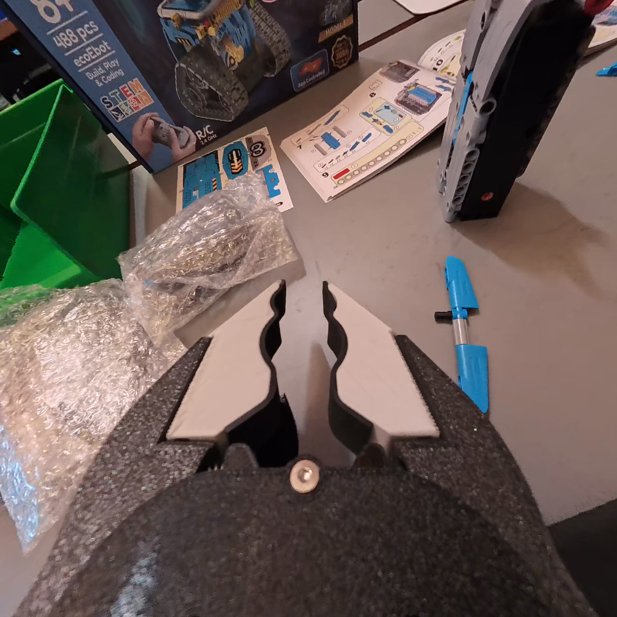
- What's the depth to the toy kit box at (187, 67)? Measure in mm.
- 284 mm.
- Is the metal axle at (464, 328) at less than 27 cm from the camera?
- Yes.
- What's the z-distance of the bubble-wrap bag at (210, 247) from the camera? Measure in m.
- 0.186 m.
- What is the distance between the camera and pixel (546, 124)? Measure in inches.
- 5.5 in.
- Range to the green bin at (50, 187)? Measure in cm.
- 20.6 cm.
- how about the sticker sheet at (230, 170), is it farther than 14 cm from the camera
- Yes.
